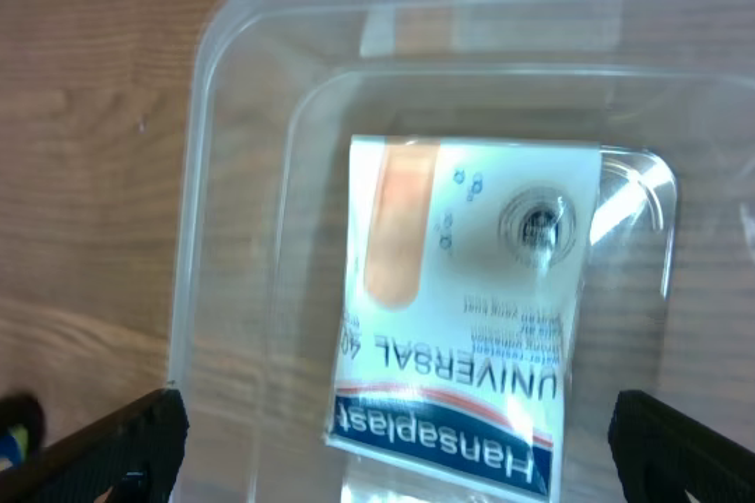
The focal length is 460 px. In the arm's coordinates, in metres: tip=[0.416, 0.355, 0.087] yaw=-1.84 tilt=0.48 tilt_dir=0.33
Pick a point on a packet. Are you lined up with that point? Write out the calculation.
Packet: pixel (471, 208)
Where the gripper would land: (435, 357)
Offset right in the image ≈ 0.010 m
Offset up in the image ≈ 0.046 m
Image right, in the arm's axes = (cos(yaw), sin(yaw)) = (cos(-1.84), sin(-1.84)) = (-0.266, -0.964)
Image up, in the arm's axes = (-sin(yaw), cos(yaw)) = (0.964, -0.266)
Move = offset right * image right + offset up * image up = 0.010 * (-0.266, -0.964) + 0.046 * (0.964, -0.266) = (0.042, -0.022) m
Target = tip + move = (0.416, 0.355) + (0.042, -0.022) = (0.458, 0.333) m
Distance to move = sqrt(0.042^2 + (-0.022)^2) = 0.047 m
Lined up (within 0.02 m)? 0.047 >= 0.02, so no
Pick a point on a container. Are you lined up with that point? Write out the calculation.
Container: pixel (606, 71)
Where the gripper would land: (435, 357)
Offset right in the image ≈ 0.054 m
Offset up in the image ≈ 0.099 m
Image right, in the arm's axes = (cos(yaw), sin(yaw)) = (cos(-1.84), sin(-1.84)) = (-0.266, -0.964)
Image up, in the arm's axes = (-sin(yaw), cos(yaw)) = (0.964, -0.266)
Move = offset right * image right + offset up * image up = 0.054 * (-0.266, -0.964) + 0.099 * (0.964, -0.266) = (0.081, -0.078) m
Target = tip + move = (0.416, 0.355) + (0.081, -0.078) = (0.497, 0.277) m
Distance to move = sqrt(0.081^2 + (-0.078)^2) = 0.112 m
Lined up (within 0.02 m)? 0.112 >= 0.02, so no
